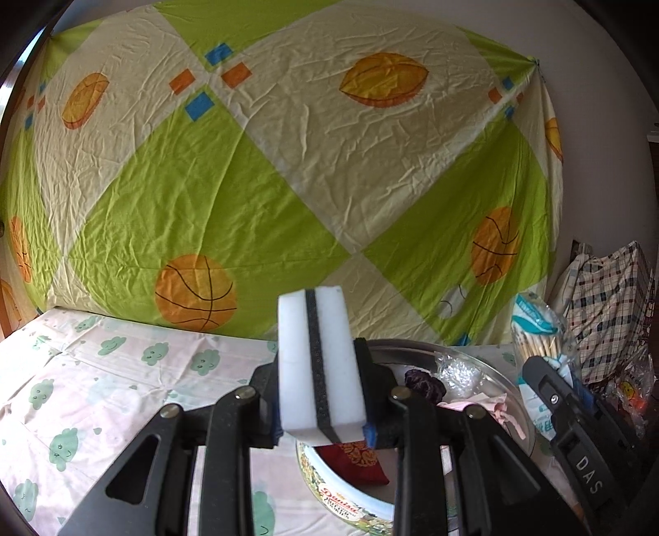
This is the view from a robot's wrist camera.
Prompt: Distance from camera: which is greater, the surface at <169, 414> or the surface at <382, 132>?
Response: The surface at <382, 132>, I'd say.

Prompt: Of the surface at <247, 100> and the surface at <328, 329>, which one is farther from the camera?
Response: The surface at <247, 100> lies farther out.

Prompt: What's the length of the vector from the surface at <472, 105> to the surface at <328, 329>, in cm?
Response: About 48.9 centimetres.

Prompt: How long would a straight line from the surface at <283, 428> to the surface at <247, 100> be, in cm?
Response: ~38.2 centimetres

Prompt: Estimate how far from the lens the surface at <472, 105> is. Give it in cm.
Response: 31.4 centimetres or so.

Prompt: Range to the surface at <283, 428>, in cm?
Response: Its depth is about 6.9 centimetres.

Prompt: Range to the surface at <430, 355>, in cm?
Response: It's about 33.9 centimetres away.

